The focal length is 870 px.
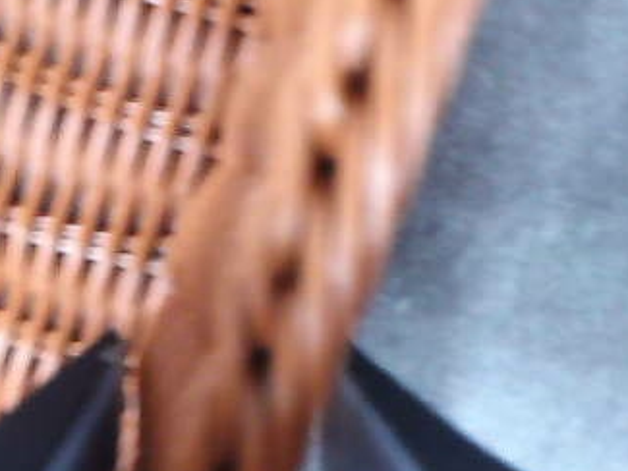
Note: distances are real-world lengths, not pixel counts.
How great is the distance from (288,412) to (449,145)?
65mm

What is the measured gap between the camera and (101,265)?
0.146 meters

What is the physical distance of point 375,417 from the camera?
0.105 m

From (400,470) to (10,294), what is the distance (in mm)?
82

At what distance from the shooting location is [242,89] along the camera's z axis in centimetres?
12.5

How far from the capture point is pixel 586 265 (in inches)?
5.66

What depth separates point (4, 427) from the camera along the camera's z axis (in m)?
0.095

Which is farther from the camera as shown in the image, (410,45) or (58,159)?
(58,159)

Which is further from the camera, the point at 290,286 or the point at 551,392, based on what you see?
the point at 551,392

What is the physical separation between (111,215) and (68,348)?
24 millimetres

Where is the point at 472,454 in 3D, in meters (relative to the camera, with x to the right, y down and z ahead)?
(0.017, 0.023, 0.097)

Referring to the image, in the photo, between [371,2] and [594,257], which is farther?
[594,257]

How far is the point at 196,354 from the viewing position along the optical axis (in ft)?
0.323

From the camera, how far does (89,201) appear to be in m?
0.146

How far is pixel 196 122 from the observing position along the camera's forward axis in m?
0.143

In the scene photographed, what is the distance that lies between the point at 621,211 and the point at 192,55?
0.073 m

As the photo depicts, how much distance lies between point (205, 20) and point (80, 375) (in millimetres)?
63

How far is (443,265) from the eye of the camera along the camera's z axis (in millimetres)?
147

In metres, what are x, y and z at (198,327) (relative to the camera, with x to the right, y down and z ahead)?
(-0.013, 0.010, 0.099)

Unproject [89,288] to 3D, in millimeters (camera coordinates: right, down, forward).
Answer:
(-38, 9, 147)
